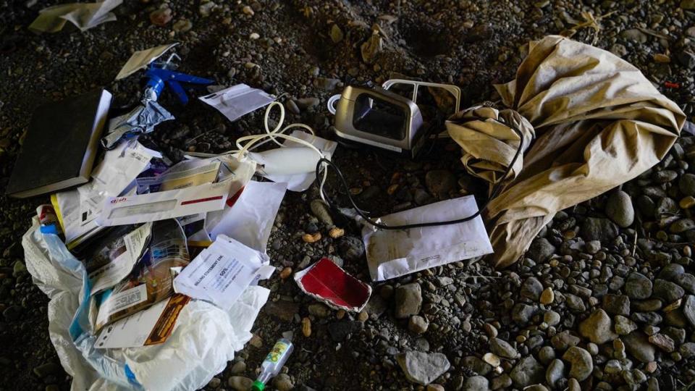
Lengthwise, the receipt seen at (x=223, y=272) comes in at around 0.17 m.
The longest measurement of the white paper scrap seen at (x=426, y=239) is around 0.21 m.
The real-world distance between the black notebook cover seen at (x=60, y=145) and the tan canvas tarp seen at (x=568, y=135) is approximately 0.97 m.
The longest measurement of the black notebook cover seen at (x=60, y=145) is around 0.27 m.
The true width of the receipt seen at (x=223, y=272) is 0.11 m.
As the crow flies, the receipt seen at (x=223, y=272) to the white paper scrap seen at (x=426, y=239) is 0.37 m.
